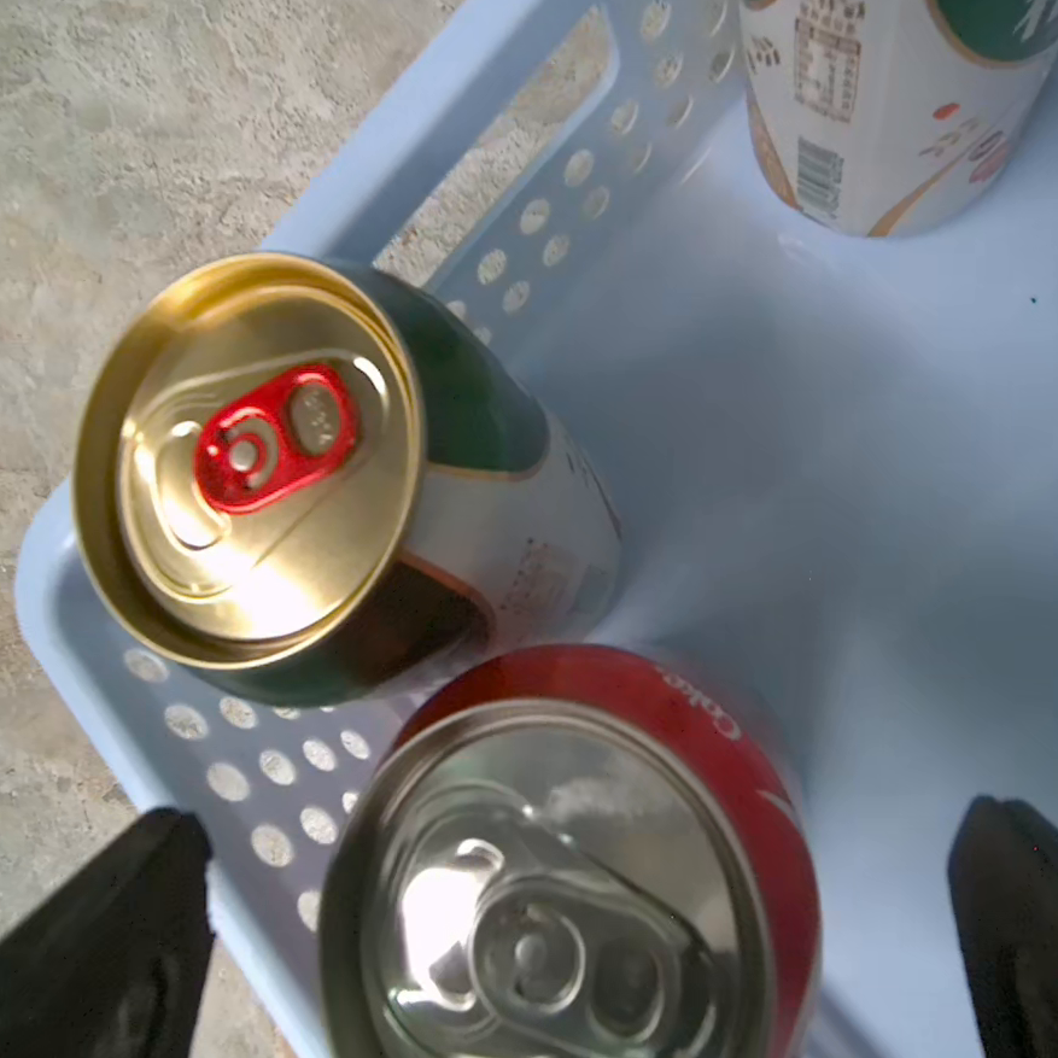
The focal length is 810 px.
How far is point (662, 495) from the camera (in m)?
0.213
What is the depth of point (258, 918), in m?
0.141
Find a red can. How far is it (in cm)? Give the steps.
Pixel: (571, 924)
Edge pixels: (321, 939), (819, 939)
Size in the image = 819 − 321 = 498 px
Actual size ≈ 6.0 cm
Depth = focal length × actual size / size in the image = 810 × 6.0 / 498 = 9.8 cm
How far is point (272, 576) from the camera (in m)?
0.110
